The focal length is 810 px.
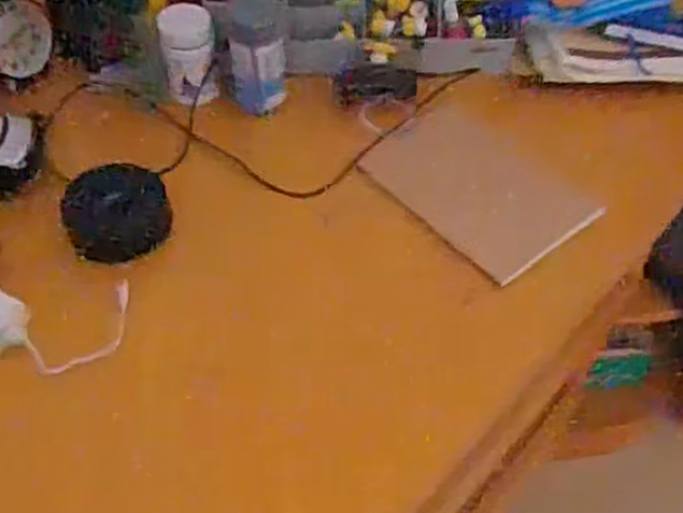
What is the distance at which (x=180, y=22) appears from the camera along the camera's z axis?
30.05 inches

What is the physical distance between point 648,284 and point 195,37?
27.30 inches

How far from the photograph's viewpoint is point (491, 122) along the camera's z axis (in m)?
0.846

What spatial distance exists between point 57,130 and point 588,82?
0.534 metres

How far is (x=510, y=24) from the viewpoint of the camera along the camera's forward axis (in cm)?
83.3

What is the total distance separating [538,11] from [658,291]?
18.17 inches

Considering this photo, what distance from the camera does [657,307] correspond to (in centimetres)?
110.2

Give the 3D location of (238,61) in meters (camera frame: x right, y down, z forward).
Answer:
(-0.099, -0.188, 0.796)

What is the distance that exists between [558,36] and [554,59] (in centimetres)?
2.4

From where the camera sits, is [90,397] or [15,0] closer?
[90,397]

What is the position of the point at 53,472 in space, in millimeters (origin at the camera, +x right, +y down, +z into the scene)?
(-222, 168, 627)

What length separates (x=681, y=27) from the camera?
0.823 m

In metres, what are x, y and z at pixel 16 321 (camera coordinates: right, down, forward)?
(-0.257, 0.052, 0.651)

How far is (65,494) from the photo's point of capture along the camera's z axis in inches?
24.75

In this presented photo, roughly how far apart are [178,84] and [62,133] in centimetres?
11.7

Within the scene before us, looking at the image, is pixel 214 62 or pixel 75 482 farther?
pixel 214 62

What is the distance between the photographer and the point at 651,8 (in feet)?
2.676

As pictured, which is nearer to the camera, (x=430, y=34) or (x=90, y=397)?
(x=90, y=397)

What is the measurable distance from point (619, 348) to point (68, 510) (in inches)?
30.69

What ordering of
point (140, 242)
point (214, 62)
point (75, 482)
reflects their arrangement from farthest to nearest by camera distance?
point (214, 62)
point (140, 242)
point (75, 482)

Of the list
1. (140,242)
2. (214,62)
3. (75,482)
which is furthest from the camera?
(214,62)

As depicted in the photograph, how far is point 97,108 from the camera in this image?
0.770m

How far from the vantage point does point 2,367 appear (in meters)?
0.635
